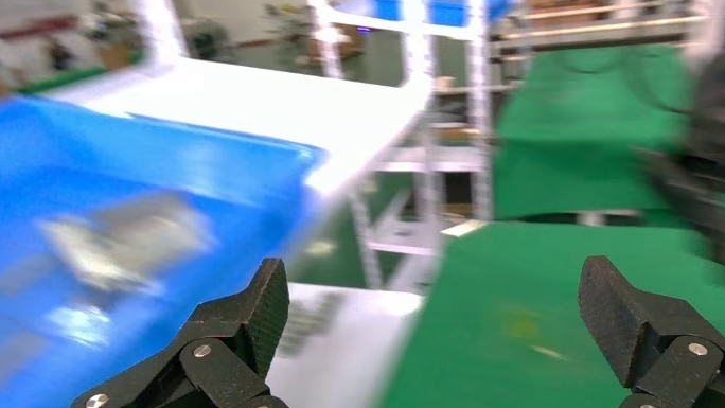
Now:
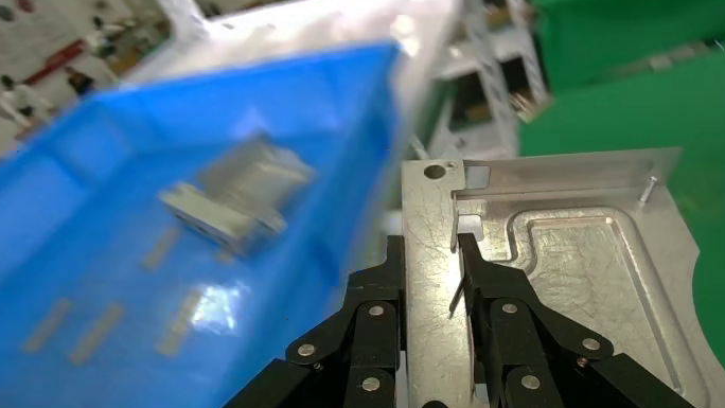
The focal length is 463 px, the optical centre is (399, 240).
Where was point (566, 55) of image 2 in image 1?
[515, 186]
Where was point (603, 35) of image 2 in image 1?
[550, 179]
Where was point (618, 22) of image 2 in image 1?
[564, 173]
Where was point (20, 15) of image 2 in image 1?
out of view
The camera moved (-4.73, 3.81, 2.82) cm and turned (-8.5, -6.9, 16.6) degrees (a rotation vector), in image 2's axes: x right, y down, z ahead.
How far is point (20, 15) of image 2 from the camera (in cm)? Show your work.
Same point in image 1: out of view, so can't triangulate
Depth by eye ~ 273.5 cm
